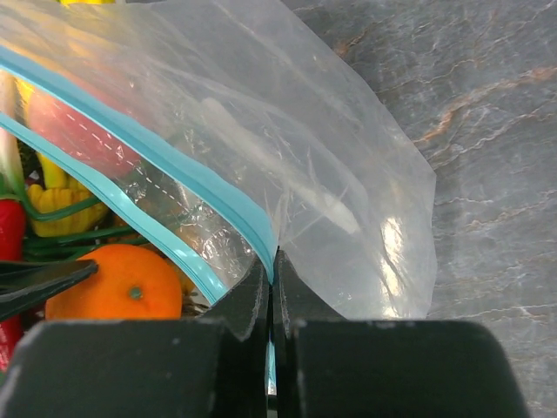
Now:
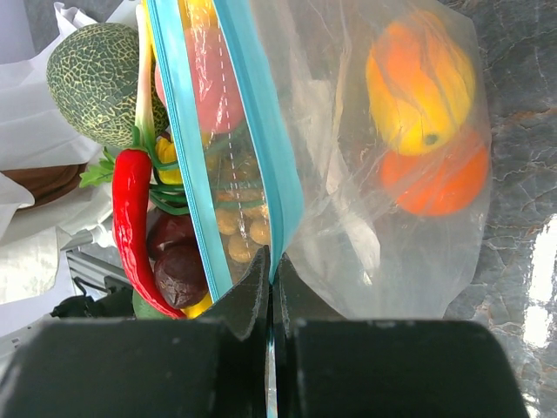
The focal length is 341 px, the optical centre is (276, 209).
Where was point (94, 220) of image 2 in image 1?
out of view
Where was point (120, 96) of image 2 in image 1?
out of view
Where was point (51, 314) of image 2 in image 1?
out of view
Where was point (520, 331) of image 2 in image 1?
hidden
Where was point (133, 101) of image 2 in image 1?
out of view
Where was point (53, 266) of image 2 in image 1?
out of view
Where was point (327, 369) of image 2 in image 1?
on the gripper
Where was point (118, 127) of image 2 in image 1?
out of view
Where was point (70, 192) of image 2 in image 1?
out of view
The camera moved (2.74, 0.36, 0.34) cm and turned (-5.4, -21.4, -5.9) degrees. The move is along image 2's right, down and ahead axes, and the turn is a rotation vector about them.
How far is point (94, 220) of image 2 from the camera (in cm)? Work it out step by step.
In image 1: out of view, so can't triangulate
Depth by eye ≈ 64.1 cm
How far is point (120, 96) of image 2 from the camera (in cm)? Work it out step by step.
In image 1: out of view, so can't triangulate
Depth by eye ≈ 30.0 cm
